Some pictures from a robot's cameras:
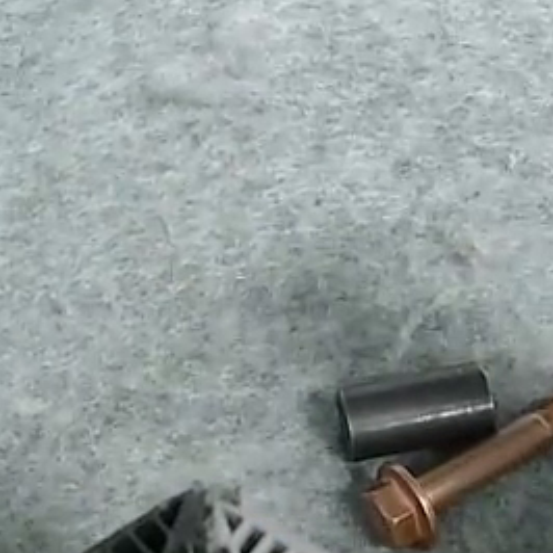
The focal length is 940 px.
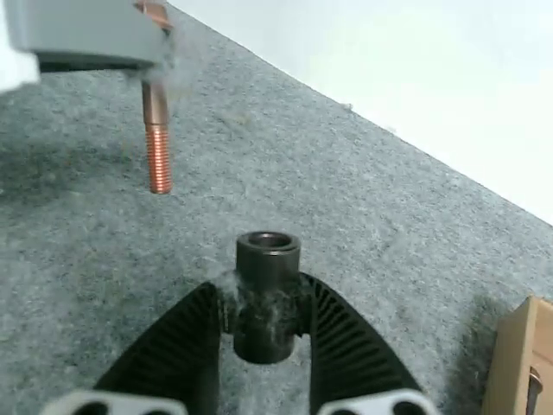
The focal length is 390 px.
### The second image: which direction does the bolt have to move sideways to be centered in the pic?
Right

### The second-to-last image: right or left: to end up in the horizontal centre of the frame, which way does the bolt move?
Left

